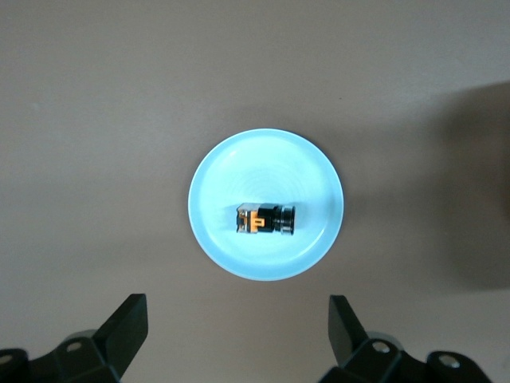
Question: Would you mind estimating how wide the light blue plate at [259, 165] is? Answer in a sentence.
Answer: I'd estimate 186 millimeters.

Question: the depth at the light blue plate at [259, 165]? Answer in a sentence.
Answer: It's about 377 millimeters away.

